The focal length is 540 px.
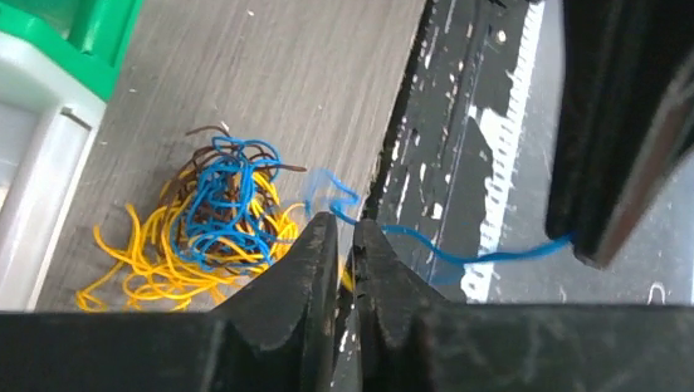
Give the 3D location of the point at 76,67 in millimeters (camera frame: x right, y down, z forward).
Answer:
(-122, -58, 241)

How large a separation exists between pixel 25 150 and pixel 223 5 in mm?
146

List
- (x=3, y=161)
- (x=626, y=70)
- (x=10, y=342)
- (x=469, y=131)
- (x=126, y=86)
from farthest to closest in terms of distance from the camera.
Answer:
(x=469, y=131)
(x=126, y=86)
(x=3, y=161)
(x=626, y=70)
(x=10, y=342)

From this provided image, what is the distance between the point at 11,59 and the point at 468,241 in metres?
0.343

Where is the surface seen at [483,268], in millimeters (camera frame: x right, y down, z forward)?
(113, 59, 454)

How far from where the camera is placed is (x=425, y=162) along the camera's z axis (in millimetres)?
430

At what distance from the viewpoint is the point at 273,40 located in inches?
14.21

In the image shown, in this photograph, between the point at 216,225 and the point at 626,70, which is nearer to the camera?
the point at 626,70

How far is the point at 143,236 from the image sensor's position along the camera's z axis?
0.307 metres

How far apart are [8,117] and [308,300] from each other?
25.4 centimetres

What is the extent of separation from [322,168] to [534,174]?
22.7 cm

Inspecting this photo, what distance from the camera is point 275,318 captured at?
3.08 inches

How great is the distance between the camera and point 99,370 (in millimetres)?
33

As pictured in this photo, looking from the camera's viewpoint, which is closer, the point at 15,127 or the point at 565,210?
the point at 565,210

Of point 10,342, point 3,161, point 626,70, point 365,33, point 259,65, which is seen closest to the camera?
point 10,342

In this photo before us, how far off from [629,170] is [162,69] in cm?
28.1

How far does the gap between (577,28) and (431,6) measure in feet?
1.232

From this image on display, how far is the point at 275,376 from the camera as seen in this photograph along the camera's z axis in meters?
0.049

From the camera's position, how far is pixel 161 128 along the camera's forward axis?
12.45 inches

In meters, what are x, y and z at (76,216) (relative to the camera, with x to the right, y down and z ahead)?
(-0.144, 0.011, 0.289)

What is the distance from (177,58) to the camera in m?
0.324

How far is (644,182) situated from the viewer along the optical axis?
0.104m
